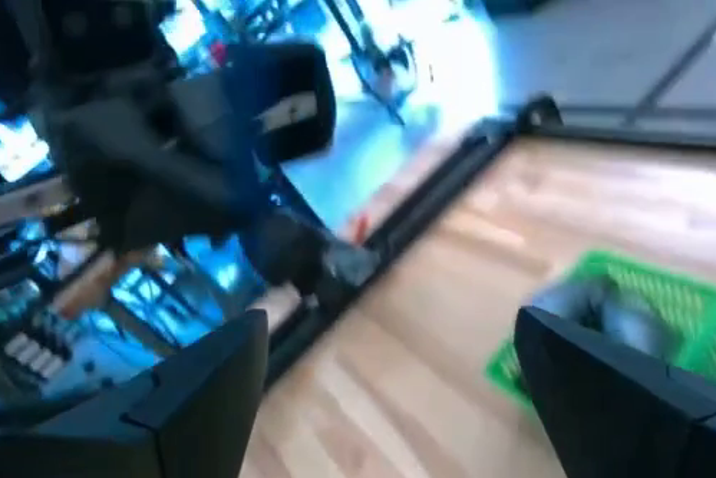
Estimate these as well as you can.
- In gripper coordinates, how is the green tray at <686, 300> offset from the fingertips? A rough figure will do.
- 0.24 m right, 0.10 m down, 0.22 m forward
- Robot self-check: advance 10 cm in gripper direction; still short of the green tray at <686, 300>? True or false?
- true
